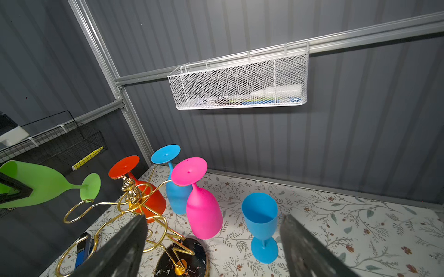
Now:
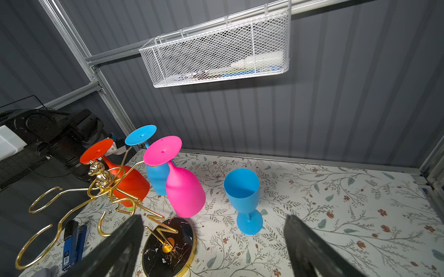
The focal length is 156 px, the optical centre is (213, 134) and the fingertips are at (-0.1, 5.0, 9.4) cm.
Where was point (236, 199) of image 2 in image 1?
[254, 224]
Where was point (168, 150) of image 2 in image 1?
[194, 171]
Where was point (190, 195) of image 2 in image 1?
[208, 216]
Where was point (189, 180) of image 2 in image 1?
[209, 201]
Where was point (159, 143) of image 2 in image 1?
[184, 163]
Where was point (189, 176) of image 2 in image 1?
[209, 197]
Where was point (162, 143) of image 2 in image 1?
[188, 163]
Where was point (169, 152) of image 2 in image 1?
[195, 173]
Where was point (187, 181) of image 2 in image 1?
[207, 201]
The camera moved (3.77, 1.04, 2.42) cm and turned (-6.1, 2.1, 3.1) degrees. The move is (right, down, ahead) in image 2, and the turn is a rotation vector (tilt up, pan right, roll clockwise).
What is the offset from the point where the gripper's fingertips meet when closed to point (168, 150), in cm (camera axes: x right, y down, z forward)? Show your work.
In image 1: (194, 171)
Lens distortion: small
Corrected for the turn = (194, 171) rotated by (6.1, -2.1, -3.1) degrees = (190, 155)
Disparity in x = 190 - 168 = 22 px
Pixels from centre = 190 - 213 = -23 px
Depth = (focal length × move right - pixels from centre × move ahead) / disparity = (156 × 3.77 - (-23) × 2.42) / 22 = (588.12 - (-55.66)) / 22 = 643.78 / 22 = 29.3 cm
Right of the camera ≈ -8.5 cm
Down from the camera ≈ 2.7 cm
Offset = (right, down, depth) - fingertips = (-8.5, 2.7, 29.3) - (-0.1, 5.0, 9.4) = (-8.4, -2.3, 19.9) cm
Is that point where the fingertips would close? no
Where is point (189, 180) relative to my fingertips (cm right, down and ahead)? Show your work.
In image 1: (209, 201)
Lens distortion: small
Corrected for the turn = (209, 201) rotated by (6.1, -2.1, -3.1) degrees = (207, 182)
Disparity in x = 207 - 189 = 18 px
Pixels from centre = 207 - 213 = -6 px
Depth = (focal length × move right - pixels from centre × move ahead) / disparity = (156 × 3.77 - (-6) × 2.42) / 18 = (588.12 - (-14.52)) / 18 = 602.64 / 18 = 33.5 cm
Right of the camera ≈ -5.1 cm
Down from the camera ≈ 9.1 cm
Offset = (right, down, depth) - fingertips = (-5.1, 9.1, 33.5) - (-0.1, 5.0, 9.4) = (-5.0, 4.1, 24.1) cm
Is that point where the fingertips would close? no
